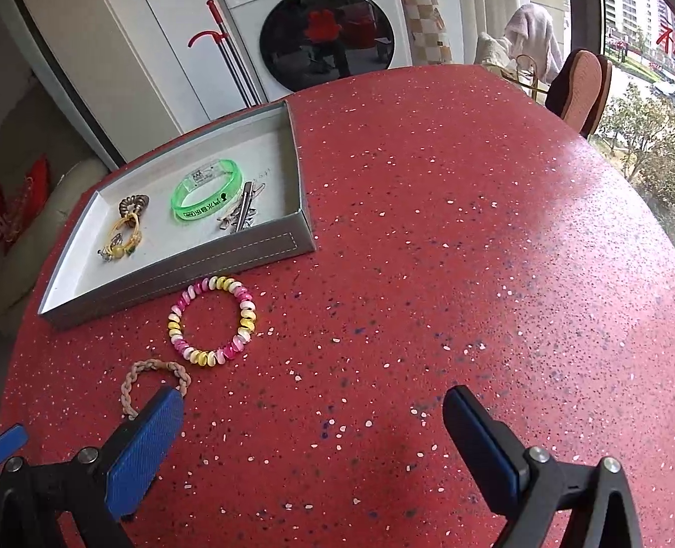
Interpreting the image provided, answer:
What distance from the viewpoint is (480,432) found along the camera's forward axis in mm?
77

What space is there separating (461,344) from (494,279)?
0.049m

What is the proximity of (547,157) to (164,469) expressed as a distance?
390 mm

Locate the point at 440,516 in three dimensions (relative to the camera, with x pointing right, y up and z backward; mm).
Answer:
(51, -109, -103)

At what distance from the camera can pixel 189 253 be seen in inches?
7.32

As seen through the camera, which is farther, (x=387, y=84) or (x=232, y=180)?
(x=387, y=84)

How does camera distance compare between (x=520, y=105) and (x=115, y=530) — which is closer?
(x=115, y=530)

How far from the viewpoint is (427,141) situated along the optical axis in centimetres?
26.6

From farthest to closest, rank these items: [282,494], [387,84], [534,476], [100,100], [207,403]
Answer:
[100,100] > [387,84] > [207,403] > [282,494] > [534,476]

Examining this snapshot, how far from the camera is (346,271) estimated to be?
0.640ft

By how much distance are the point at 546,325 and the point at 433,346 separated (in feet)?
0.232

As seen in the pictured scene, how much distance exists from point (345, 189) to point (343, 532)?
0.762 feet

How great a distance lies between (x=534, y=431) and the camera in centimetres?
11.6

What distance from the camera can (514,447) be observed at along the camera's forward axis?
2.60 inches

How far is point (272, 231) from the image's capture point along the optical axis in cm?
18.7

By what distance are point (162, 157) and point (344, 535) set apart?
1.364 ft

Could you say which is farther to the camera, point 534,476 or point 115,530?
point 534,476

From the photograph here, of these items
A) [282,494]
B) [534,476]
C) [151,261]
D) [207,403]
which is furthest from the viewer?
[151,261]

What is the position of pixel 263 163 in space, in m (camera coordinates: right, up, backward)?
(-0.072, 0.112, -0.289)

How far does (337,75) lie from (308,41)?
189 mm

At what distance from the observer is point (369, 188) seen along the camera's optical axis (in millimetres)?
238

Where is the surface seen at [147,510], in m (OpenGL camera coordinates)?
(-0.115, -0.143, -0.119)

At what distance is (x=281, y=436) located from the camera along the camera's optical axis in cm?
14.1
